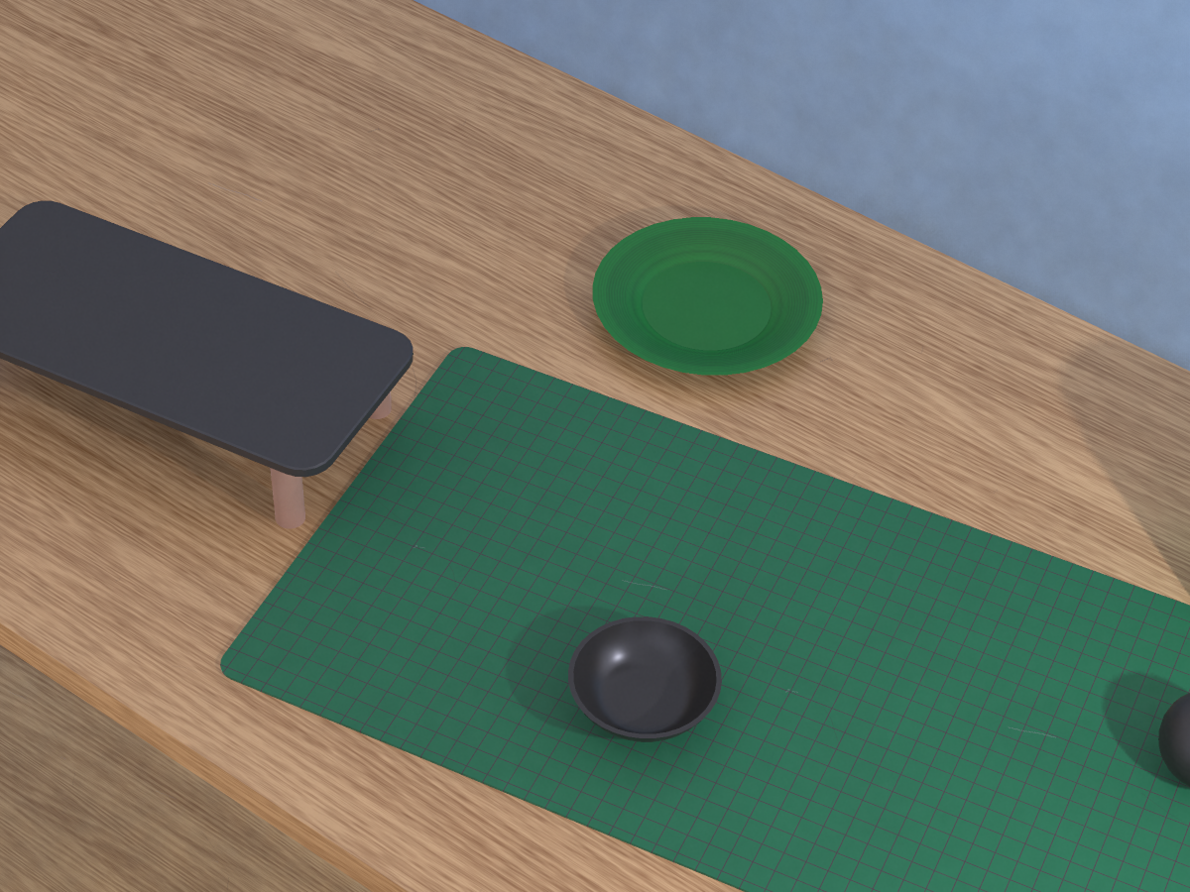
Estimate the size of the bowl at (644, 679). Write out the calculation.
Actual size ≈ 8.6 cm
Endpoints: (568, 679), (721, 679)
Apparent size = 721 - 568 = 153 px
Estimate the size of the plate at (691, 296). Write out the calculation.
Actual size ≈ 15.1 cm
Endpoints: (593, 296), (821, 296)
Apparent size = 821 - 593 = 228 px
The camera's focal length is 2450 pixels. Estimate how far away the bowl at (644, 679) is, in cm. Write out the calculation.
Depth = focal length * actual size / apparent size = 2450 * 8.6 / 153 = 137.7 cm
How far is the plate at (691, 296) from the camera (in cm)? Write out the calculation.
Depth = focal length * actual size / apparent size = 2450 * 15.1 / 228 = 162.3 cm
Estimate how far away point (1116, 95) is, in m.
1.868
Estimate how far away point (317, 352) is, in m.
1.496
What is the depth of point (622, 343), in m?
1.578
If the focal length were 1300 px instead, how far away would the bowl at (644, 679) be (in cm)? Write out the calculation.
Depth = focal length * actual size / apparent size = 1300 * 8.6 / 153 = 73.1 cm
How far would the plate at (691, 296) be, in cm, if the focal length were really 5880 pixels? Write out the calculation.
Depth = focal length * actual size / apparent size = 5880 * 15.1 / 228 = 389.4 cm
